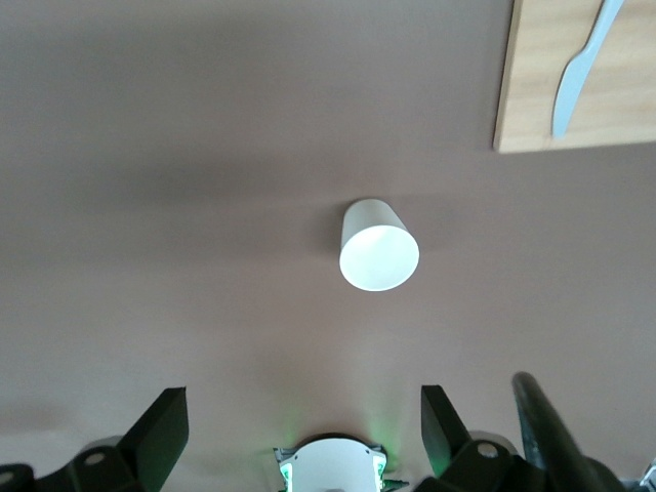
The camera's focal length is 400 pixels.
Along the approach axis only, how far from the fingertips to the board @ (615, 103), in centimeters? Approx. 23.6 cm.
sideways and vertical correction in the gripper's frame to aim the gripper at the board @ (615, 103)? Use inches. Go 11.4 in to the right and 6.8 in up.
